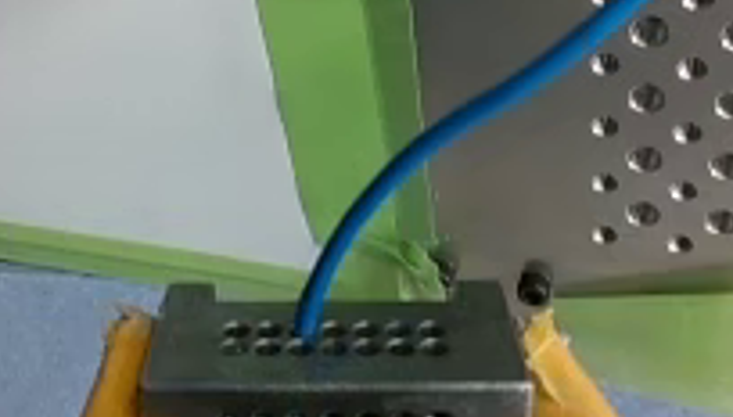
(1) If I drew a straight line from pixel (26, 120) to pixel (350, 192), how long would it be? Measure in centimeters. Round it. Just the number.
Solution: 12
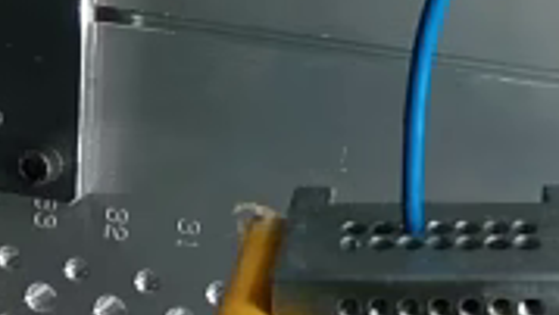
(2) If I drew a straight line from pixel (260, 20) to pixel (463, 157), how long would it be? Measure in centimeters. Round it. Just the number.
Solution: 6
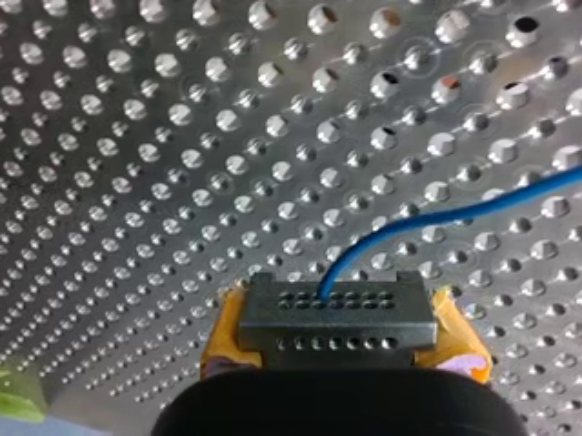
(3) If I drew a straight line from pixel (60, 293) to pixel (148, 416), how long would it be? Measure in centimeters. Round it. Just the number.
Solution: 13
